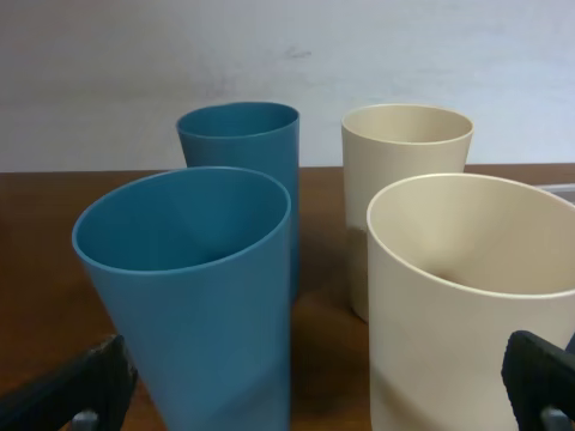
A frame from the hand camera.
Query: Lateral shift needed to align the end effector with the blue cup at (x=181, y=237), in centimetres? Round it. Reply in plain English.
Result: The horizontal offset in the image from the tool tip to the blue cup at (x=181, y=237) is 7 cm left.
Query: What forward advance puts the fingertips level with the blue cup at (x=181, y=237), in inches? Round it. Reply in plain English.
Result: For the fingertips to be even with the blue cup at (x=181, y=237), the arm must advance 4 in.
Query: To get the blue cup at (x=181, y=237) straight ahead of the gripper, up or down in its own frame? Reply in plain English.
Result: For pointing at the blue cup at (x=181, y=237), the required vertical shift in the gripper's own frame is down.
